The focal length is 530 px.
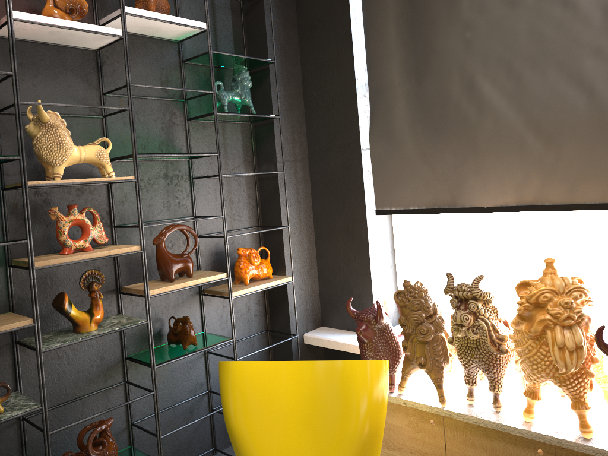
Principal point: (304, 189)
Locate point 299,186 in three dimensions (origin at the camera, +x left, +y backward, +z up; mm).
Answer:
(29, -3428, 21)

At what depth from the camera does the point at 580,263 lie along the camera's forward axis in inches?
105

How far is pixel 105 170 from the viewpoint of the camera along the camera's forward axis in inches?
95.6

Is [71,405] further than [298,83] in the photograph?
No

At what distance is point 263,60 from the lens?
3.13 meters

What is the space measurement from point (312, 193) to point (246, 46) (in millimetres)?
1045

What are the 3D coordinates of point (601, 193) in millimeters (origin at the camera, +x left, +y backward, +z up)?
(-1329, -2344, -17)

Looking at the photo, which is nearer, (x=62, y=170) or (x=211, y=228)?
(x=62, y=170)

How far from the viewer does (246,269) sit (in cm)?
304

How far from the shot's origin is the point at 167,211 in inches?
114

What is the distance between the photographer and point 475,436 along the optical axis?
7.11ft

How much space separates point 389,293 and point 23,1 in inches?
101

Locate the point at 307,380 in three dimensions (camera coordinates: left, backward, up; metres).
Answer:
(-0.01, -1.92, -0.70)

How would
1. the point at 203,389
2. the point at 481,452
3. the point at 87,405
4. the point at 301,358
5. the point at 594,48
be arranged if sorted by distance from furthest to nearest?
1. the point at 301,358
2. the point at 203,389
3. the point at 87,405
4. the point at 594,48
5. the point at 481,452

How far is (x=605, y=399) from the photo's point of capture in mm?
2110

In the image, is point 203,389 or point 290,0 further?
point 290,0

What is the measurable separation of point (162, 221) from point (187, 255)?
0.83 ft

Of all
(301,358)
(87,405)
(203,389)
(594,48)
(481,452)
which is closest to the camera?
(481,452)

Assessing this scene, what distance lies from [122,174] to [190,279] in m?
0.65

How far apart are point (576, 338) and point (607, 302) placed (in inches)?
39.2

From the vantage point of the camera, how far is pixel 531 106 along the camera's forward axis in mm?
2512

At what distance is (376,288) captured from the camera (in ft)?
10.7

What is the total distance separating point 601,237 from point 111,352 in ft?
8.24
